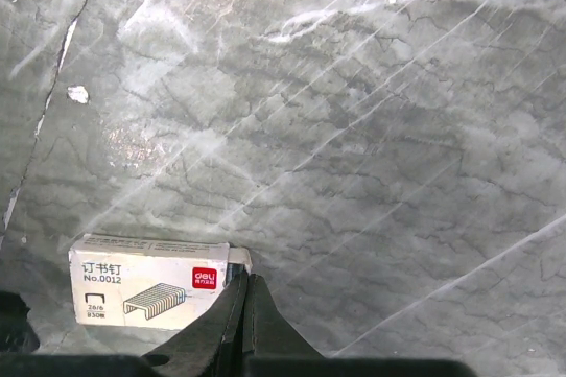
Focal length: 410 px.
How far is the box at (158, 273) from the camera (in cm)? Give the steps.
Real size ≈ 3.2 cm
Edge pixels: (155, 328), (161, 241)
Apparent size = √((161 - 155)² + (328 - 241)²) = 87 px
Distance = focal length × real size / apparent size = 410 × 3.2 / 87 = 15.1 cm
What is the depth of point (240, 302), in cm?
11.3
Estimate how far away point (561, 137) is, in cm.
13.8
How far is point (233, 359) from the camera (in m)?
0.080
